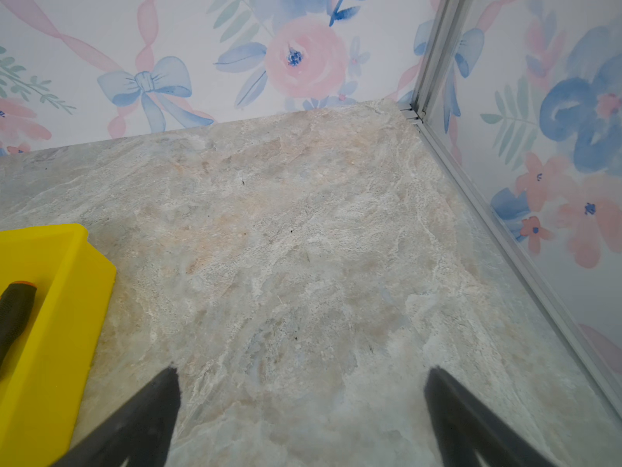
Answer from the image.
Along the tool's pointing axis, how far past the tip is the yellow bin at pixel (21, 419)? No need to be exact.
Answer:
About 5 centimetres.
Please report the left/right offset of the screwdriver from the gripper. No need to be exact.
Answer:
30 centimetres left.
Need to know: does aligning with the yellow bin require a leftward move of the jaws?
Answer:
Yes.
